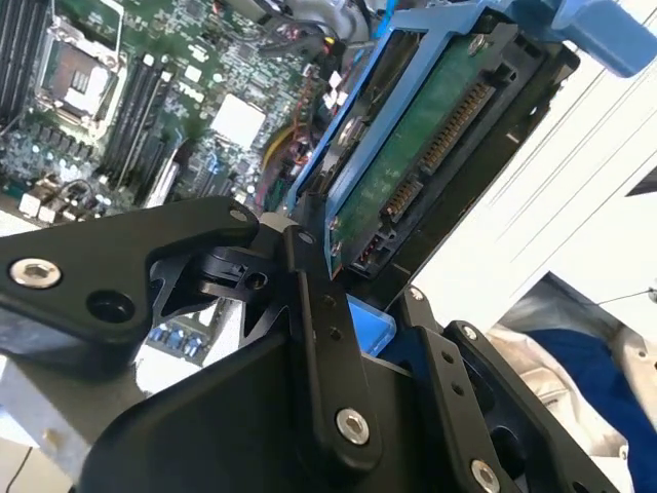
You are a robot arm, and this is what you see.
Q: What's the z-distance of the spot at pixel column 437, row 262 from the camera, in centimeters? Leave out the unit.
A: 57
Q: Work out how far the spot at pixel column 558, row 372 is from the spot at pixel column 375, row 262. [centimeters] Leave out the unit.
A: 94
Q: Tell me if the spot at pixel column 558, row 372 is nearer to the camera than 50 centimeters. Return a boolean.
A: false
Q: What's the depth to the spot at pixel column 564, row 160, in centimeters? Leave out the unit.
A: 50
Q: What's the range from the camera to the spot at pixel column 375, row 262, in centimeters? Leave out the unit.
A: 12
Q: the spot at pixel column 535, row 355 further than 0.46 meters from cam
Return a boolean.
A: true
